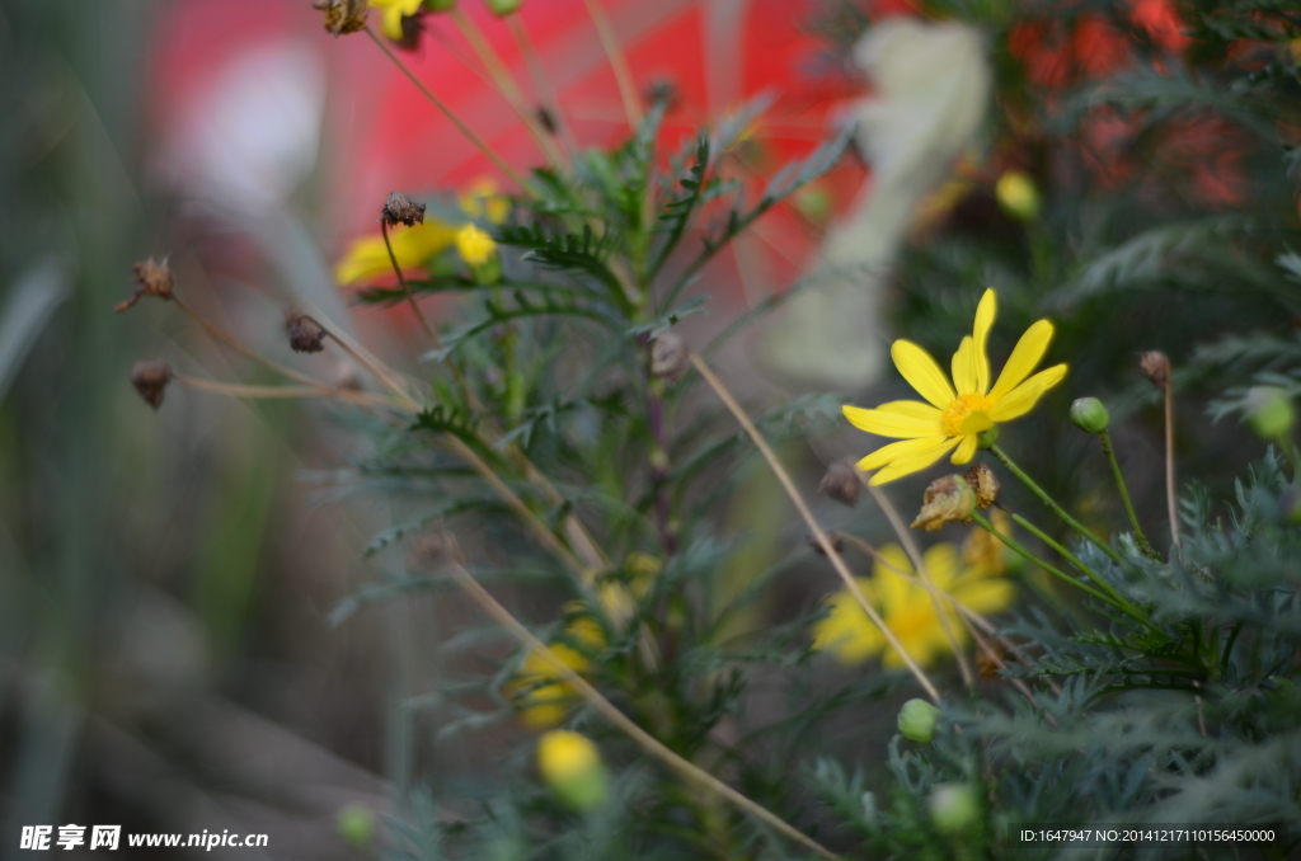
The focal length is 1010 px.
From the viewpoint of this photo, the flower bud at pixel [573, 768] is 162 millimetres away.
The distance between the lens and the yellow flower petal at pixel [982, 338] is 189 millimetres.
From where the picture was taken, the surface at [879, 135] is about 306 millimetres away.
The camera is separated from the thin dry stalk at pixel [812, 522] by 210 millimetres.
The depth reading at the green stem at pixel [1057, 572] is 170 millimetres.
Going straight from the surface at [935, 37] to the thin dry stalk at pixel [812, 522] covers 173 millimetres.
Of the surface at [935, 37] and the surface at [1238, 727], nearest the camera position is the surface at [1238, 727].
